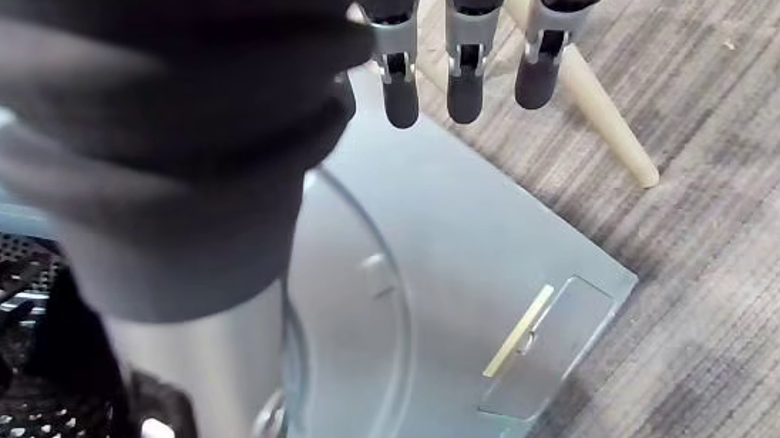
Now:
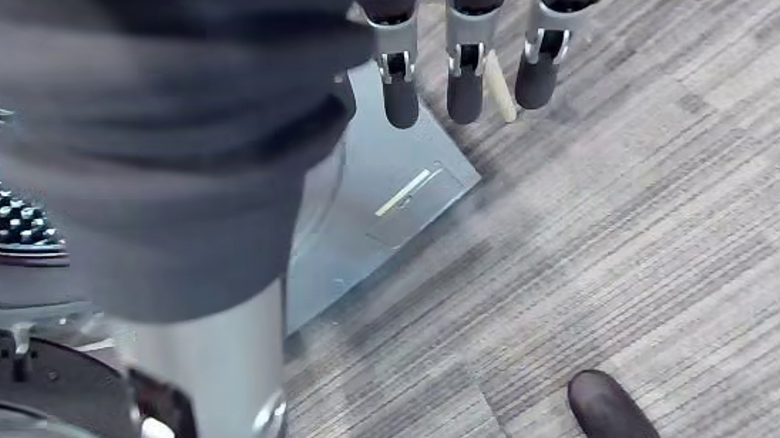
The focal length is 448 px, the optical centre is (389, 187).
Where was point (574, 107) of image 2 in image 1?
[751, 138]
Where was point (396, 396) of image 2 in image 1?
out of view
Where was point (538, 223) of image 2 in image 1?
[772, 341]
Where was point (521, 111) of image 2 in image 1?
[664, 167]
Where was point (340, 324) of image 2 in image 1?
out of view
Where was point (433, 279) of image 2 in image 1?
out of view
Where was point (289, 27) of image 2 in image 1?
on the gripper
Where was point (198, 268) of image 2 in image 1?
on the gripper
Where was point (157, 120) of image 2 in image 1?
on the gripper
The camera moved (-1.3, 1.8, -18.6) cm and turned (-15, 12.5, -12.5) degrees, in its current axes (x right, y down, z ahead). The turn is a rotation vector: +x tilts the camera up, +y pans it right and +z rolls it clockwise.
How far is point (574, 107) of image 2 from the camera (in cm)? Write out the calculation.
Same point in image 1: (751, 138)
Lens distortion: small
With the camera's turn undone = (751, 138) rotated by (15, -12.5, 12.5) degrees = (636, 93)
Disparity in x = 636 − 574 = 62 px
Pixels from centre = 636 − 389 = 247 px
Depth = (focal length × move right − pixels from centre × move ahead) / disparity = (448 × (-1.3) − 247 × (-18.6)) / 62 = (-582.4 − (-4594.2)) / 62 = 4011.8 / 62 = 64.7 cm
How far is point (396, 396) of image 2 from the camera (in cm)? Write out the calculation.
Same point in image 1: out of view, so can't triangulate
Depth ≈ 61.2 cm
